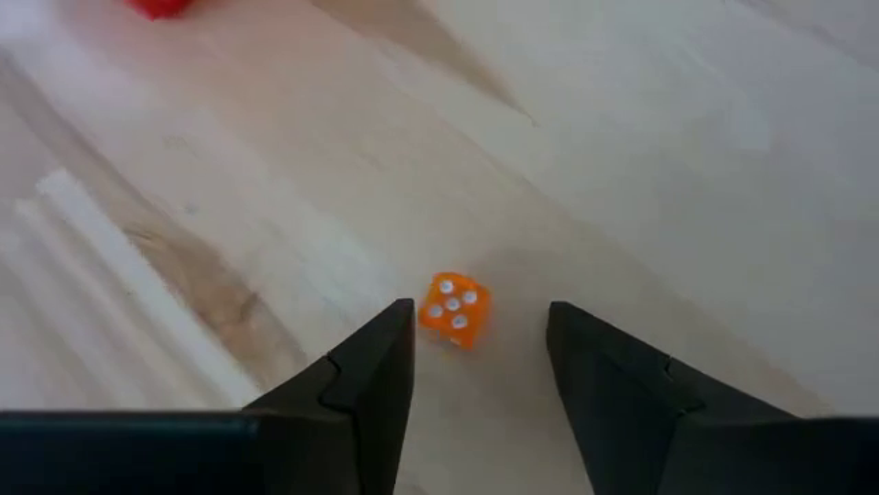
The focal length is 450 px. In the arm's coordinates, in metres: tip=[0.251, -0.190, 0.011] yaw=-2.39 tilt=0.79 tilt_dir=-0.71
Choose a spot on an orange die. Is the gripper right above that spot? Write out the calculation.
Orange die: pixel (453, 310)
Going straight down, the gripper lands at: (483, 330)
Gap right in the image ≈ -0.008 m
Gap up in the image ≈ 0.005 m
Image right, in the arm's axes = (cos(yaw), sin(yaw)) = (cos(-2.39), sin(-2.39)) = (-0.731, -0.683)
Image up, in the arm's axes = (-sin(yaw), cos(yaw)) = (0.683, -0.731)
Move = gap right × image right + gap up × image up = -0.008 × (-0.731, -0.683) + 0.005 × (0.683, -0.731) = (0.009, 0.002) m
Goal = tip + move = (0.251, -0.190) + (0.009, 0.002) = (0.260, -0.188) m
Distance to move = √(0.009² + 0.002²) = 0.009 m
Lined up (within 0.02 m)? 0.009 < 0.02, so yes
